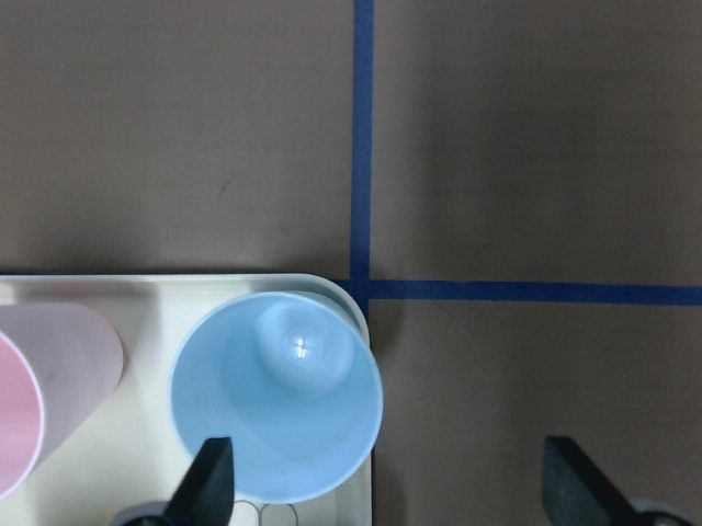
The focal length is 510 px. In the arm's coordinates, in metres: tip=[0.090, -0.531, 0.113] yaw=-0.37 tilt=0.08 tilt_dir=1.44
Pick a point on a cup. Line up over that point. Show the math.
Cup: pixel (276, 373)
Where the gripper would land: (383, 368)
Offset right in the picture: about -0.056 m
Offset up in the picture: about 0.000 m
Picture right, in the arm's axes = (cos(yaw), sin(yaw)) = (cos(-0.37), sin(-0.37)) = (0.932, -0.362)
Picture up, in the arm's axes = (-sin(yaw), cos(yaw)) = (0.362, 0.932)
Move = offset right * picture right + offset up * picture up = -0.056 * (0.932, -0.362) + 0.000 * (0.362, 0.932) = (-0.052, 0.020) m
Target = tip + move = (0.090, -0.531) + (-0.052, 0.020) = (0.038, -0.511) m
Distance to move = sqrt((-0.052)^2 + 0.020^2) = 0.056 m
Lined up before the move (within 0.02 m)? 0.056 >= 0.02, so no
